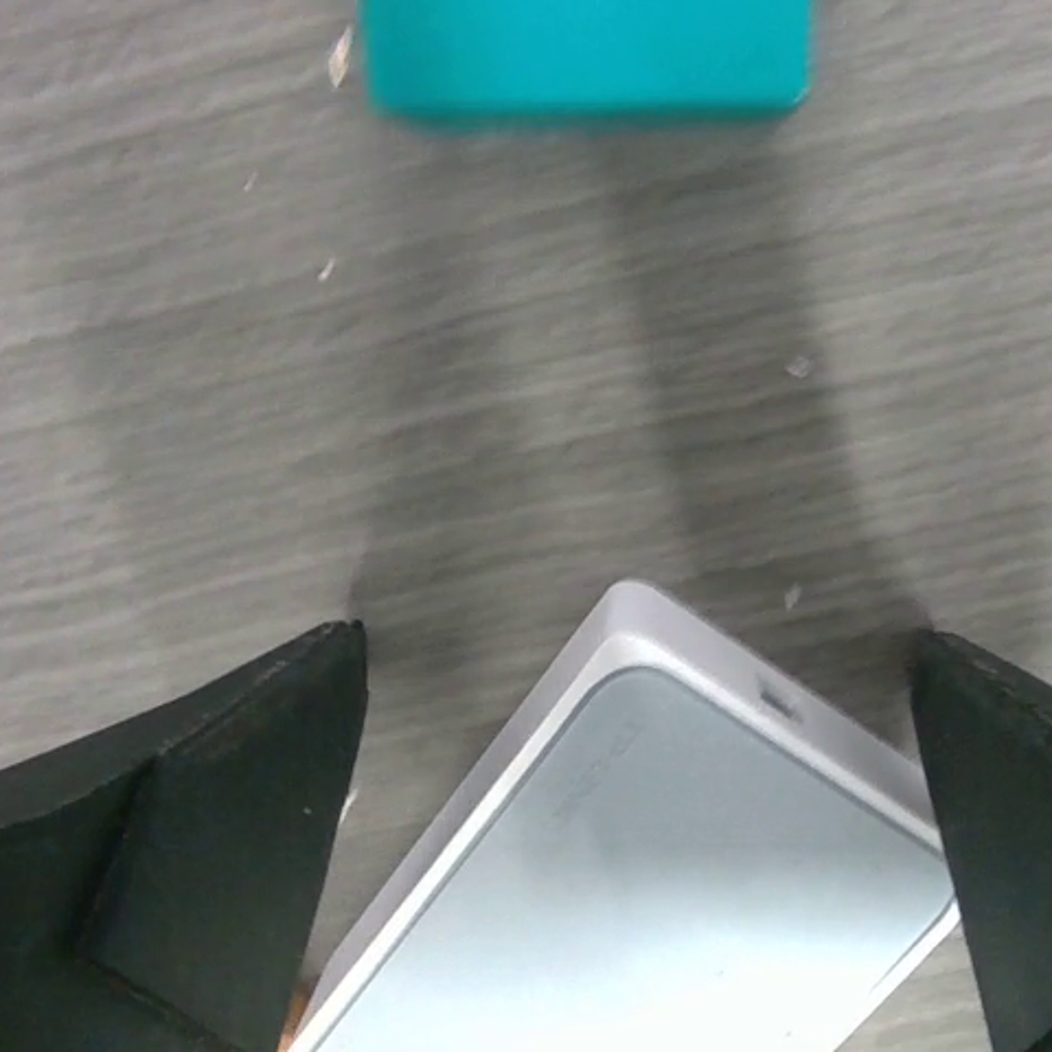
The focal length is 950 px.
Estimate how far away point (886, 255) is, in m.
0.133
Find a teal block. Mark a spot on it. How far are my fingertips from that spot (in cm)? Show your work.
Where the fingertips would meet: at (636, 646), depth ≈ 14.9 cm
Teal block: at (476, 60), depth ≈ 10.4 cm
Forward = object depth - fingertip depth = 10.4 - 14.9 = -4.5 cm
Right of the fingertips ≈ -1.7 cm
Down from the fingertips ≈ -7.0 cm
Distance = √(forward² + right² + down²) = √((-4.5)² + (-1.7)² + (-7.0)²) = 8.5 cm
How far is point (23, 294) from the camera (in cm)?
13.6
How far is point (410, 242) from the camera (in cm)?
13.3
